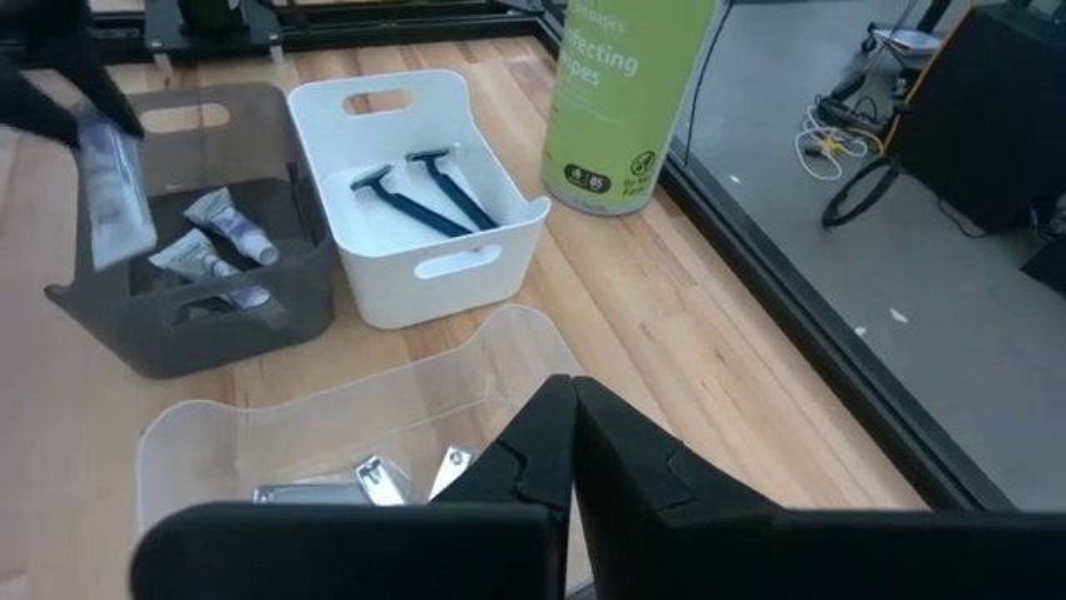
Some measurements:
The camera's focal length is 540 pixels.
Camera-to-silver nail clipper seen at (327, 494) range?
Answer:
11.5 in
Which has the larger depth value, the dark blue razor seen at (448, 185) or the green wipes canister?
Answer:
The dark blue razor
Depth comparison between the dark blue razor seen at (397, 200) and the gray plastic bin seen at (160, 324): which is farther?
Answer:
The dark blue razor
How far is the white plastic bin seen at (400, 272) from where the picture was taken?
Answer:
12.7 in
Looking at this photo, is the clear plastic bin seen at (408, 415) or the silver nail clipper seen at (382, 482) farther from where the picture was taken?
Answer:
The clear plastic bin
